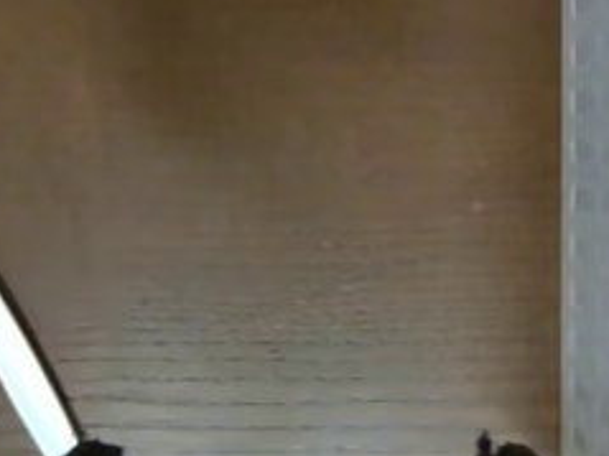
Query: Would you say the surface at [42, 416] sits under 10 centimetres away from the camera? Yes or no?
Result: No
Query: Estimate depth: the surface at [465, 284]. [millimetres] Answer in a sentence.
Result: The estimated depth of the surface at [465, 284] from the camera is 245 millimetres.
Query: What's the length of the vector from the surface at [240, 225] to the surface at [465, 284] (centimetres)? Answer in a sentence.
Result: The direct distance between the surface at [240, 225] and the surface at [465, 284] works out to 6.8 centimetres.
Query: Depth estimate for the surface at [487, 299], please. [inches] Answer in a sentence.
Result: The surface at [487, 299] has a depth from the camera of 9.7 inches.
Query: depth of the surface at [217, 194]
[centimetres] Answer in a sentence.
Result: Along the camera's viewing axis, the surface at [217, 194] is 23.6 centimetres out.
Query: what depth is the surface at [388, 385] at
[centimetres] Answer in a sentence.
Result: Relative to the camera, the surface at [388, 385] sits at a depth of 24.6 centimetres.
